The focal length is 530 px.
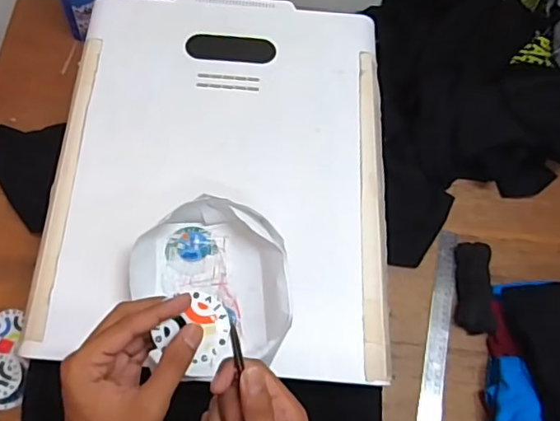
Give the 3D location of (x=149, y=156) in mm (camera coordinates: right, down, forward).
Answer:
(-164, -68, 647)

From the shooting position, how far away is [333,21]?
74.8 centimetres

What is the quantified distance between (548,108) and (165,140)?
1.778ft

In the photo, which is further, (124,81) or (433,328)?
(433,328)

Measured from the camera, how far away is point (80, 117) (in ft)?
2.114

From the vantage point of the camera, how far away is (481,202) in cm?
87.4

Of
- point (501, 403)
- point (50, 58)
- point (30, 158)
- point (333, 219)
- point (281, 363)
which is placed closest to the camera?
point (281, 363)

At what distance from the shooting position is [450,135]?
0.829 metres

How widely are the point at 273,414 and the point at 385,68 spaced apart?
25.45 inches

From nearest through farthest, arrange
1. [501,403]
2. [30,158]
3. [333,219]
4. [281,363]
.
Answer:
1. [281,363]
2. [333,219]
3. [501,403]
4. [30,158]

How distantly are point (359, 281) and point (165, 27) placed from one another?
0.427m

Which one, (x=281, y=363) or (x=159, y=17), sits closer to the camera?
(x=281, y=363)

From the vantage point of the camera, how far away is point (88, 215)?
0.601 m

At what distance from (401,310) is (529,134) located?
1.048ft

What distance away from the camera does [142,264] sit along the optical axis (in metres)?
0.582

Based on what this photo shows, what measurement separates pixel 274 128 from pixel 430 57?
330 millimetres

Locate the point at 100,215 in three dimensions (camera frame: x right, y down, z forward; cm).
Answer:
(-21.2, 0.6, 60.4)

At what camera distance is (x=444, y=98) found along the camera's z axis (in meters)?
0.813

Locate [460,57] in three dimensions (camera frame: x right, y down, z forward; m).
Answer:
(0.271, -0.233, 0.825)

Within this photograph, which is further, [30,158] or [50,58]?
[50,58]

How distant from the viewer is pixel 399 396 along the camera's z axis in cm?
74.1

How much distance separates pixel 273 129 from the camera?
2.215ft

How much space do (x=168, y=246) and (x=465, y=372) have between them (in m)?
0.457
